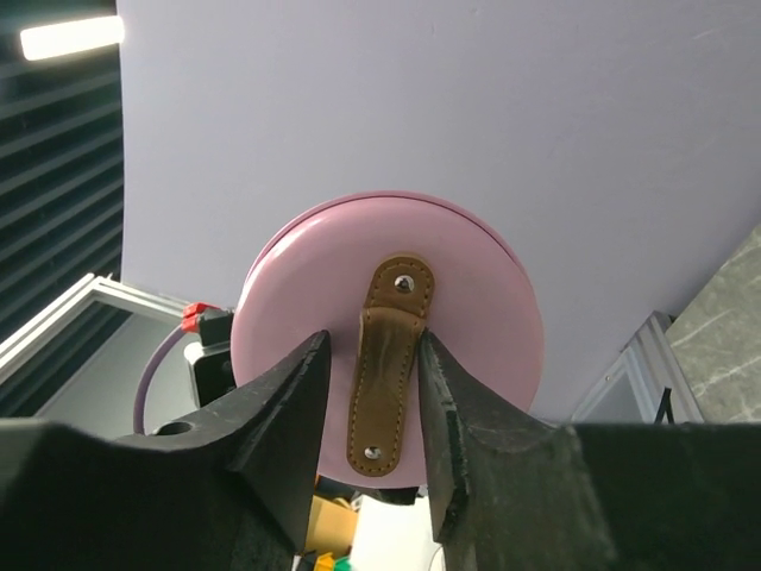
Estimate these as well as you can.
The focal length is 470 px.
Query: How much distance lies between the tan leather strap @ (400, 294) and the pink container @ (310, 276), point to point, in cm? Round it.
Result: 3
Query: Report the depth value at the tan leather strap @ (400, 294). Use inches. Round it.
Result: 5
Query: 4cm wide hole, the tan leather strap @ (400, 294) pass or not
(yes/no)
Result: yes
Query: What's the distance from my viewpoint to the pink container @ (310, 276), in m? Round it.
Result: 0.14
